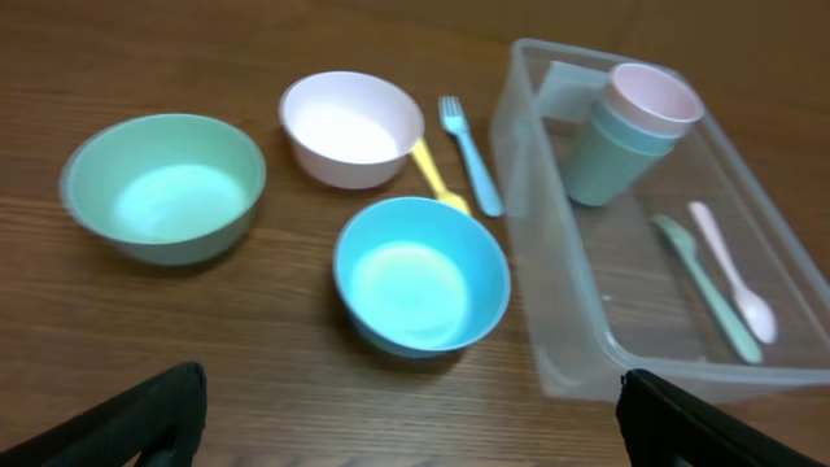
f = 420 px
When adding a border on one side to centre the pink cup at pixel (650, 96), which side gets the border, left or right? right
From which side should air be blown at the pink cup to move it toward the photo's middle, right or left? right
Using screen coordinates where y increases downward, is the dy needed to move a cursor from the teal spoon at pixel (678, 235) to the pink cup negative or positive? negative
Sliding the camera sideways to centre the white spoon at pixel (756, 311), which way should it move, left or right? right
